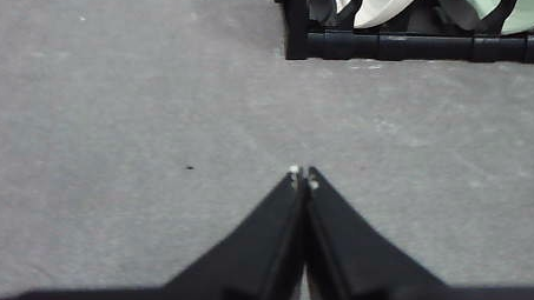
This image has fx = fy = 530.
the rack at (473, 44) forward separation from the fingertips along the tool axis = 12.2 inches
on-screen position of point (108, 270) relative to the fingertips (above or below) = Below
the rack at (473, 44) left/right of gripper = Right
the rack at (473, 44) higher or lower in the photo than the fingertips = Higher
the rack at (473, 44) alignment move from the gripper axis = Right 5.5 inches, down 2.3 inches
